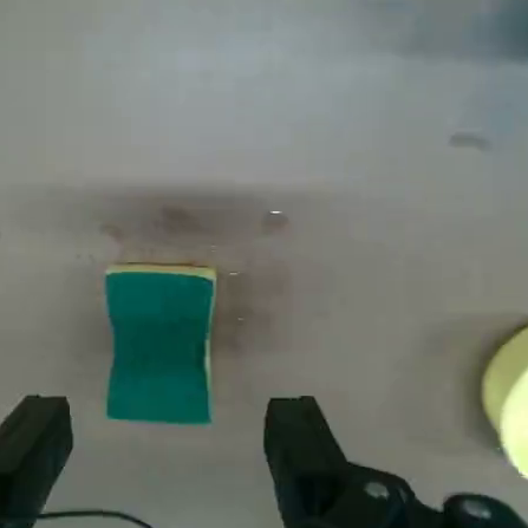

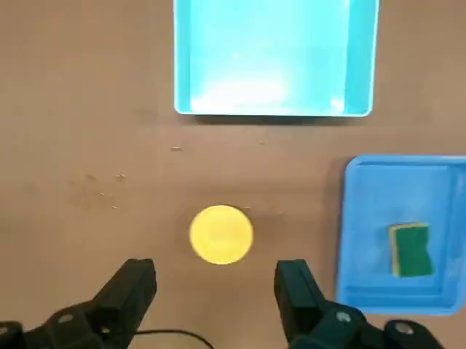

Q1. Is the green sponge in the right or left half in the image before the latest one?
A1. left

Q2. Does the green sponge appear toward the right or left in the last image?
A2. right

